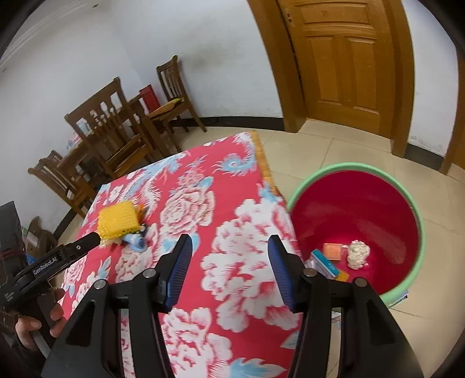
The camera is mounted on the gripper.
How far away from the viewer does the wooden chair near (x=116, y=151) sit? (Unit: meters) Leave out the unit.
1.002
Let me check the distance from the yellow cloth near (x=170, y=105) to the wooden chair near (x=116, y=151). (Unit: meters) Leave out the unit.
0.839
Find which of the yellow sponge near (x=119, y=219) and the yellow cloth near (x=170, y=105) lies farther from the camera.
yellow cloth
